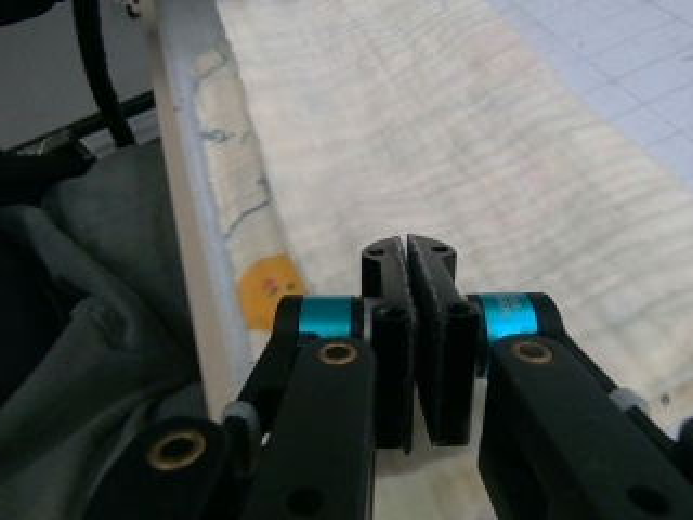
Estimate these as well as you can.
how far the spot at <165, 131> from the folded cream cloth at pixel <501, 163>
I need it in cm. Around 18.6 cm, point to point.
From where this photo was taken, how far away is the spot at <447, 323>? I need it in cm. Around 7.8 cm.
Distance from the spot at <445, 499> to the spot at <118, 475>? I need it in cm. About 10.5 cm apart.
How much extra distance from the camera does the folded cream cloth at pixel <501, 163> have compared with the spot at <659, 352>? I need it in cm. That's about 5.6 cm.
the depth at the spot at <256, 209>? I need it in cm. 21.4 cm or so.
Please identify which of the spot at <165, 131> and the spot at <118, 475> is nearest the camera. The spot at <118, 475> is closer.
